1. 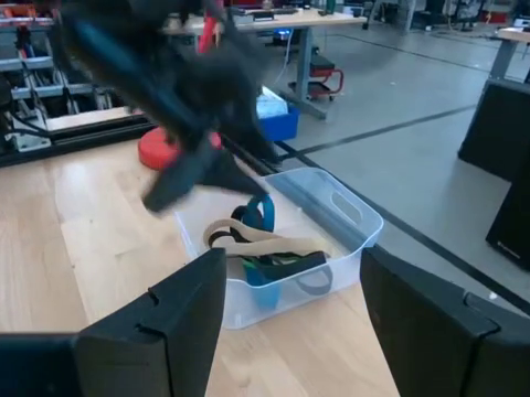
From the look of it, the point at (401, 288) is 0.08 metres from the camera.
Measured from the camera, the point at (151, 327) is 0.06 metres away.
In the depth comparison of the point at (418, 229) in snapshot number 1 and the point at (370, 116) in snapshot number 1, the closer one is the point at (418, 229) in snapshot number 1.
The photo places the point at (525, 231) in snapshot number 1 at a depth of 1.55 metres.
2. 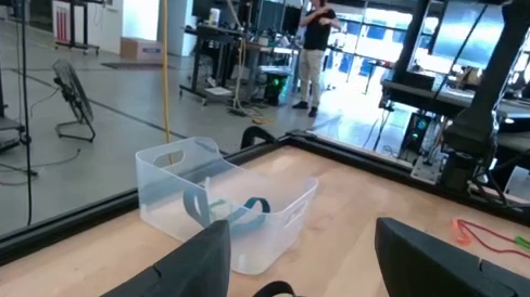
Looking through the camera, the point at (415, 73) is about 1.32 metres away.
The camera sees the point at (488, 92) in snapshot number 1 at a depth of 2.21 metres.
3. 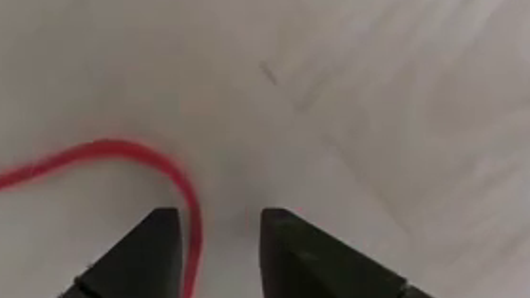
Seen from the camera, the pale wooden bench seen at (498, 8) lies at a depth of 0.11 metres.
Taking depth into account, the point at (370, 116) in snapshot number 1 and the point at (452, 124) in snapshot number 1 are 0.65 metres apart.
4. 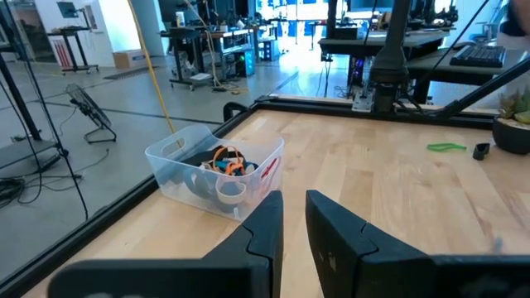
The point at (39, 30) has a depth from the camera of 5.12 metres.
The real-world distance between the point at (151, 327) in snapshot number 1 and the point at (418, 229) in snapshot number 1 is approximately 1.92 metres.
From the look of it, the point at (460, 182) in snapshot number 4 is 0.45 metres from the camera.
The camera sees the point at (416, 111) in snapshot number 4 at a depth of 0.71 metres.
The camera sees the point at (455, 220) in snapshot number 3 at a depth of 0.13 metres.
